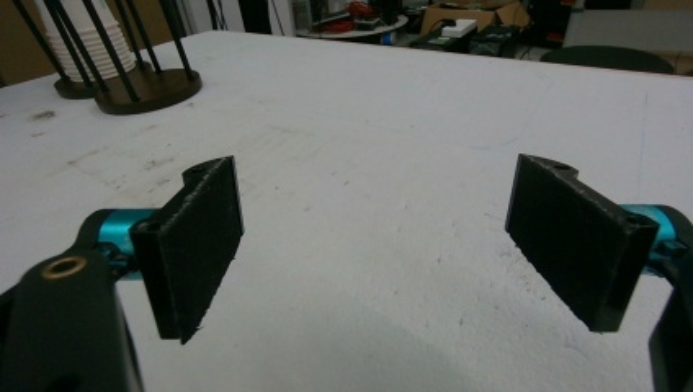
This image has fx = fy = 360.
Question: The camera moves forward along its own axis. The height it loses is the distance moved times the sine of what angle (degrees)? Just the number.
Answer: 37

